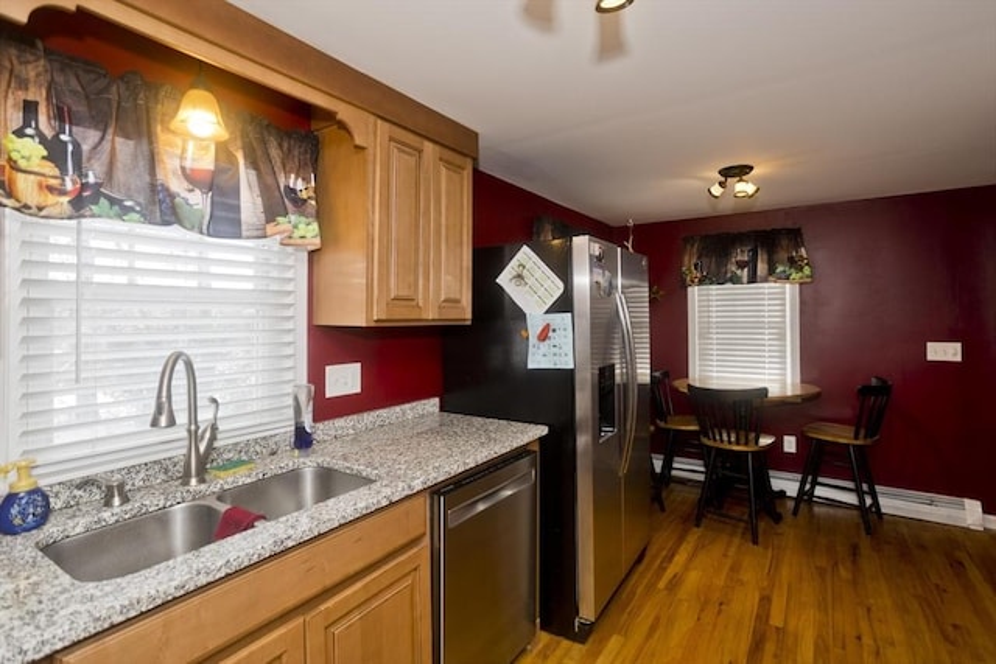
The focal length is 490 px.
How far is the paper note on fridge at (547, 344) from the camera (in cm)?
214.5
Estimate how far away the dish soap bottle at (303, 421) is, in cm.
187.6
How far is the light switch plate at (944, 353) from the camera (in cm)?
341.2
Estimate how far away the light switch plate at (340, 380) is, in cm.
210.4
